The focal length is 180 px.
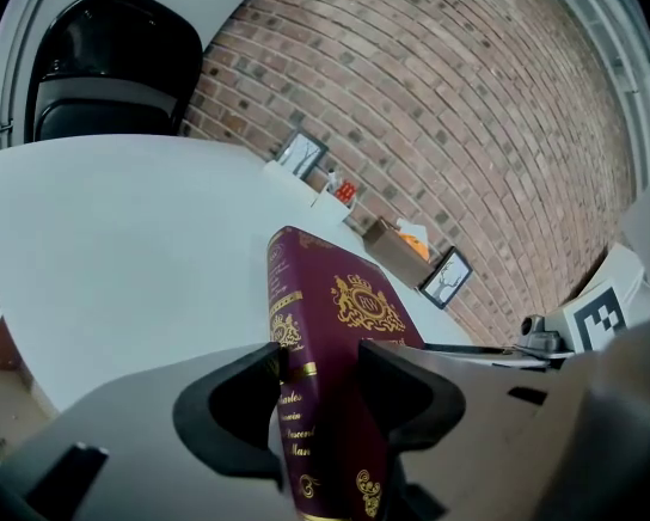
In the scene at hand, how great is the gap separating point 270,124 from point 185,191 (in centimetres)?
43.6

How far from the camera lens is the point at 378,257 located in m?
0.496

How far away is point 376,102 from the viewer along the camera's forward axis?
1.334ft

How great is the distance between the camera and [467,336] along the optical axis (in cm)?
72.5

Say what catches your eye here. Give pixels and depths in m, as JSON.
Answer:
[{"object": "book", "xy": [347, 302], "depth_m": 0.127}]

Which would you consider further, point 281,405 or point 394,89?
point 394,89

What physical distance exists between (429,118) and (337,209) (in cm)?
40.8

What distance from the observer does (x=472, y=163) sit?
443 millimetres

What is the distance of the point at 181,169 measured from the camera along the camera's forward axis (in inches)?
8.32

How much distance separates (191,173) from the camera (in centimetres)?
22.2

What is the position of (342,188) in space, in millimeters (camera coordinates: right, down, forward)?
(43, -178, 422)

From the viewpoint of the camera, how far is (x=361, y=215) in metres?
0.575

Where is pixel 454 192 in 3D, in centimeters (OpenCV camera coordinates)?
(42.9, -21.8, 49.9)

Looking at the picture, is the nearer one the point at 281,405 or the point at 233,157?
the point at 281,405

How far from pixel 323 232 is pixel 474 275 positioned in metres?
0.676

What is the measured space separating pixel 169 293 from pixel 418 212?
2.090ft

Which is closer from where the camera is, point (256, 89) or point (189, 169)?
point (189, 169)

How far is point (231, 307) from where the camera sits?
0.138 m
